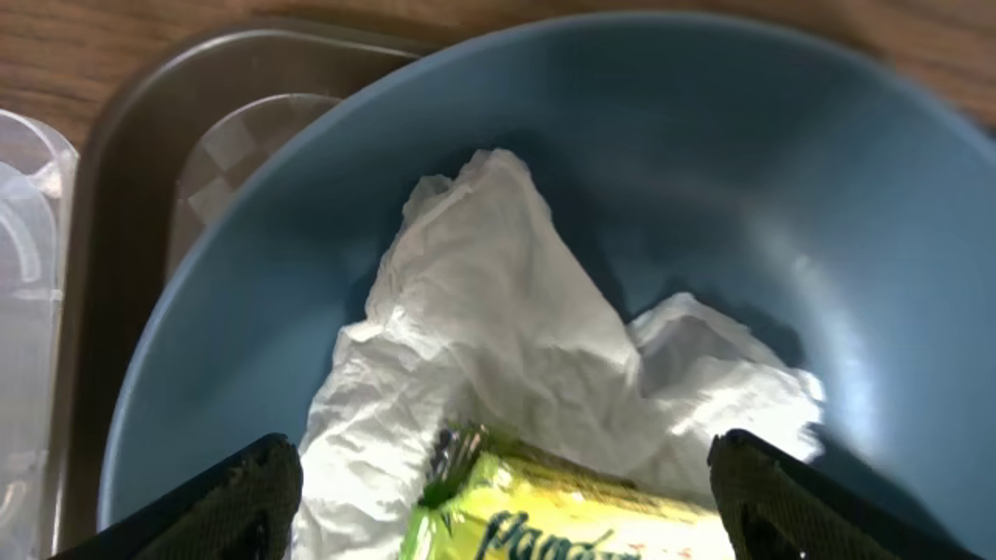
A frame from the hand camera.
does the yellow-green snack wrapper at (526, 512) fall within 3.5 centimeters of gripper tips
yes
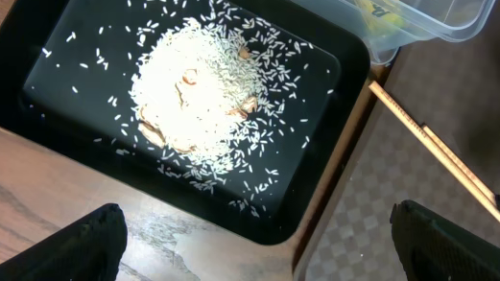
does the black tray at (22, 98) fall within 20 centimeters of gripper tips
no
